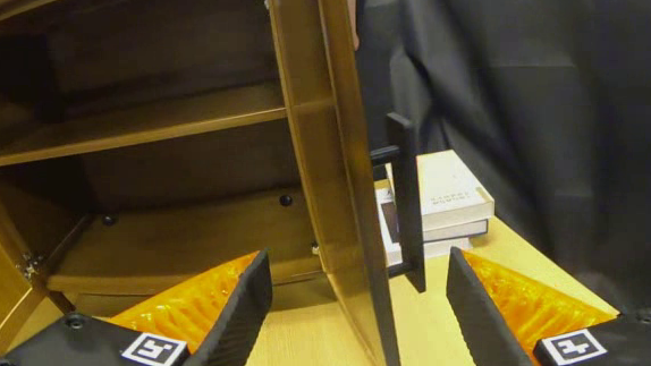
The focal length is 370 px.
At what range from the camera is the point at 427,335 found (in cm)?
50.8

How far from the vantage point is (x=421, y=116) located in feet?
4.242

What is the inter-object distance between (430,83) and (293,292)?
97.8cm

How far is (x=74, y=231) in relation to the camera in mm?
662

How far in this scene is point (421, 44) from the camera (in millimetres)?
1170

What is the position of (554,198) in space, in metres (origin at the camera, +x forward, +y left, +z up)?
(0.896, -0.643, -0.085)

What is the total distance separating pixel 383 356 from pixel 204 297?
0.186 metres

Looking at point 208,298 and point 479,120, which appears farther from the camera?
point 479,120

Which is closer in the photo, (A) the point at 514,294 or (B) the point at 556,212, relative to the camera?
(A) the point at 514,294

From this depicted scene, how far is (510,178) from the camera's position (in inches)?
41.30

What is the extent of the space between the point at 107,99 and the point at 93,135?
0.291 meters

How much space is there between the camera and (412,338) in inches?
20.10

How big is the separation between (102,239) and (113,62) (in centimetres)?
41.8

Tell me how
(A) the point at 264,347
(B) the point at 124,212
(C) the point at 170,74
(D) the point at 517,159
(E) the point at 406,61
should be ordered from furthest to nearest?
(E) the point at 406,61, (D) the point at 517,159, (B) the point at 124,212, (C) the point at 170,74, (A) the point at 264,347

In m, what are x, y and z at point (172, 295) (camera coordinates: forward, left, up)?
(0.116, 0.053, -0.048)

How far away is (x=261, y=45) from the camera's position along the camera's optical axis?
636mm

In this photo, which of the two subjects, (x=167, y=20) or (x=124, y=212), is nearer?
(x=167, y=20)

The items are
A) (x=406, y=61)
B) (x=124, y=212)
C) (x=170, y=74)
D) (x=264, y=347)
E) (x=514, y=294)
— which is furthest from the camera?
(x=406, y=61)

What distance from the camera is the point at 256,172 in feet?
2.590

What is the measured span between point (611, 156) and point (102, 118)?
3.537ft

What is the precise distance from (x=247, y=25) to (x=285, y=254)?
0.473 meters

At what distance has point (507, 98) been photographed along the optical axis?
939mm

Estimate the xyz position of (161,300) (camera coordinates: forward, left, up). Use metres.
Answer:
(0.111, 0.056, -0.049)
